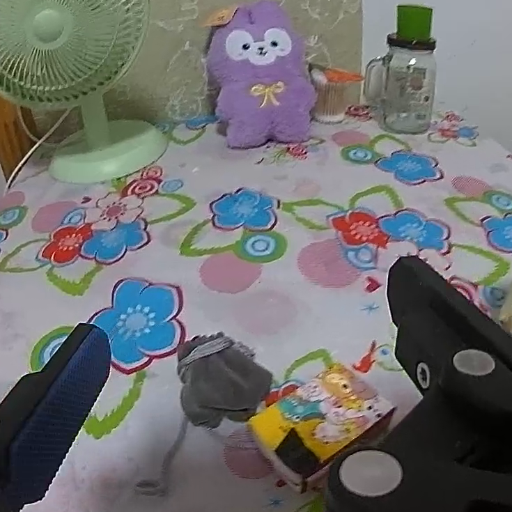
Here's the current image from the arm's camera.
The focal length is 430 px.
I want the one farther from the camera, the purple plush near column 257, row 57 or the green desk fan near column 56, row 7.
Looks like the purple plush.

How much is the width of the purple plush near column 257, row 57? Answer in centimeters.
It measures about 12.8 centimeters.

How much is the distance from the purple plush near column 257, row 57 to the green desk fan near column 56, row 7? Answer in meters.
The distance is about 0.281 meters.

